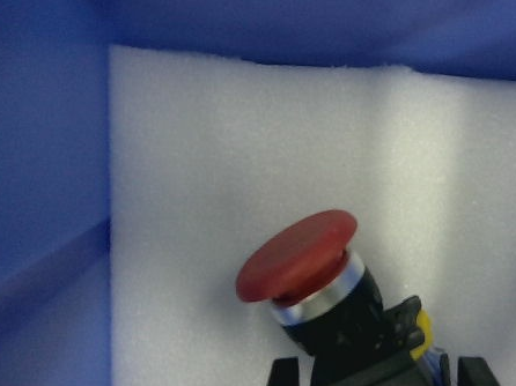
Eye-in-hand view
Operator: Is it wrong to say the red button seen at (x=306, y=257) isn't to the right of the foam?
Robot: no
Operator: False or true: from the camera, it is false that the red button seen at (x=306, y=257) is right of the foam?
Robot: true
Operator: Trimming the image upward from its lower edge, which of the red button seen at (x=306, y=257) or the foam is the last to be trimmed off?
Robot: the foam
